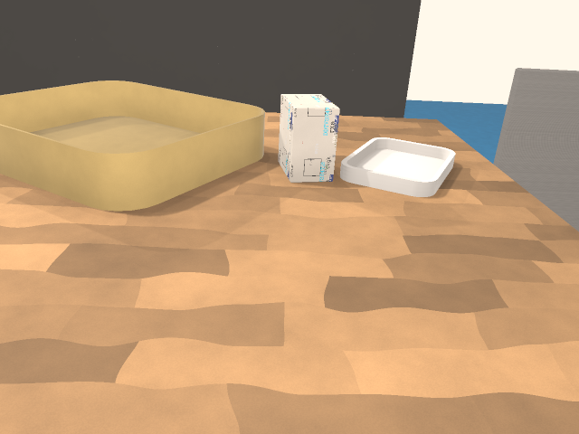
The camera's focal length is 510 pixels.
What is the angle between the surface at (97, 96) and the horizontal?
90 deg
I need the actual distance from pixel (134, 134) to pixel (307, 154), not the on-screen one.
10.2 inches
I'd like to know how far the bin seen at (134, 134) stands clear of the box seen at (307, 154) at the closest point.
0.9 inches
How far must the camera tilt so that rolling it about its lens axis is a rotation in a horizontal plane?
65 deg
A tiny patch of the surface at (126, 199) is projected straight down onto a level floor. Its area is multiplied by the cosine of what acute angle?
90 deg
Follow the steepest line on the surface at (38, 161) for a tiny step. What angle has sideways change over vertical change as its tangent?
0 deg
